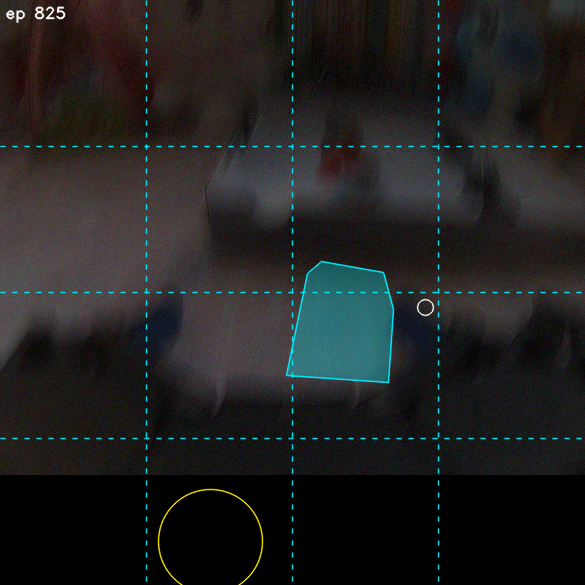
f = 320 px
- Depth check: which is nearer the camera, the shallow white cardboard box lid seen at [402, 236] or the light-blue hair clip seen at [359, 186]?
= shallow white cardboard box lid
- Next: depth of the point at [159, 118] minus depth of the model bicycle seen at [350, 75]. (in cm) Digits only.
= -7.3
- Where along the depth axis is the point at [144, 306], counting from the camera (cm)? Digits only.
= 15.3
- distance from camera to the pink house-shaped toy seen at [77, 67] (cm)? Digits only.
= 27.0
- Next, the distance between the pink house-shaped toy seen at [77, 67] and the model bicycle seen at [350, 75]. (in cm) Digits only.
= 36.6
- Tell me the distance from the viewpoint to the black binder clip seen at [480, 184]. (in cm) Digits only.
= 23.6
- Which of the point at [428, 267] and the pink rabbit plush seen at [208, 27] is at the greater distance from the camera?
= pink rabbit plush seen at [208, 27]
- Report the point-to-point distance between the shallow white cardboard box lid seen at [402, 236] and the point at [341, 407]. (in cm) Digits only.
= 13.1
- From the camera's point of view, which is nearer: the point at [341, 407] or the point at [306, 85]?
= point at [341, 407]
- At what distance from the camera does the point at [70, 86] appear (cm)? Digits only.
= 28.1
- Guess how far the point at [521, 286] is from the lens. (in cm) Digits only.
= 16.5
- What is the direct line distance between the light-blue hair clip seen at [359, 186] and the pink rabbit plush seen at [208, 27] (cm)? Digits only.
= 20.7
